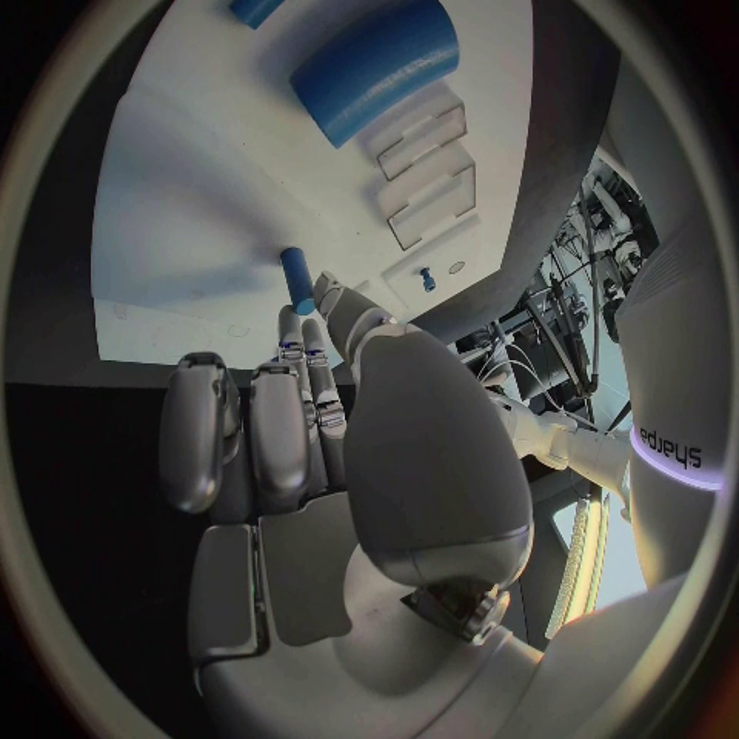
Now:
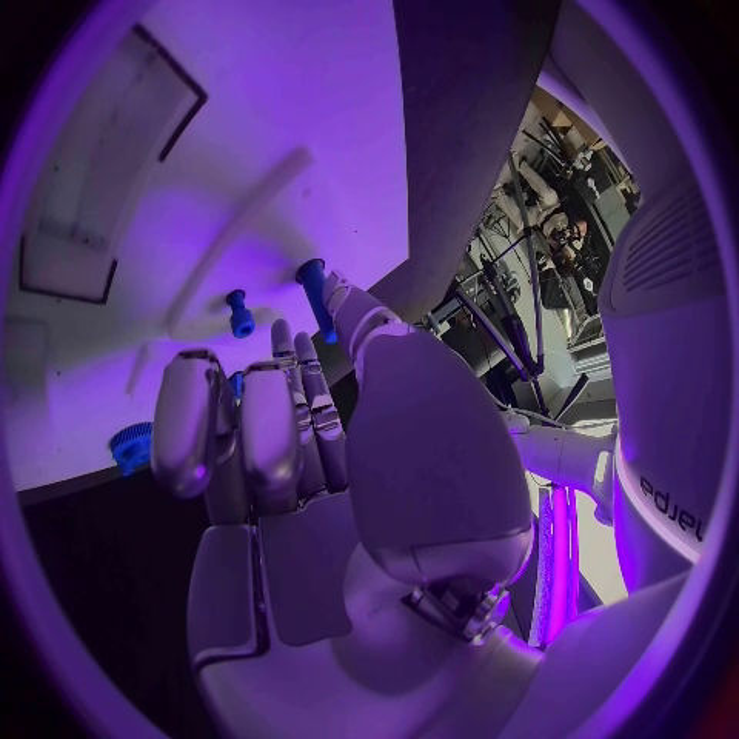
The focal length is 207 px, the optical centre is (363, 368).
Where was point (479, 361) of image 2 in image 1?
[542, 376]
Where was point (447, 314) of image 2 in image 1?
[514, 326]
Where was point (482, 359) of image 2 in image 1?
[544, 374]
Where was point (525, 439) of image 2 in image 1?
[571, 438]
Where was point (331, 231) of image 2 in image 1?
[471, 248]
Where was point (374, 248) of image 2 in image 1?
[484, 260]
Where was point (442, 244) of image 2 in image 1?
[521, 262]
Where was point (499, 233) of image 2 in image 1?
[572, 252]
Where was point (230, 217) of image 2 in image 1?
[441, 233]
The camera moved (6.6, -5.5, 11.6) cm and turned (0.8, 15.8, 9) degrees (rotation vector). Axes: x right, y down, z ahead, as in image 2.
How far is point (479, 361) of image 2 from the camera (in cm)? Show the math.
Match in image 1: (542, 376)
Lens distortion: too large to triangulate
Depth ≈ 132.2 cm
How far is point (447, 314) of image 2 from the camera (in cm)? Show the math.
Match in image 1: (514, 326)
Lens distortion: too large to triangulate
Depth ≈ 126.2 cm
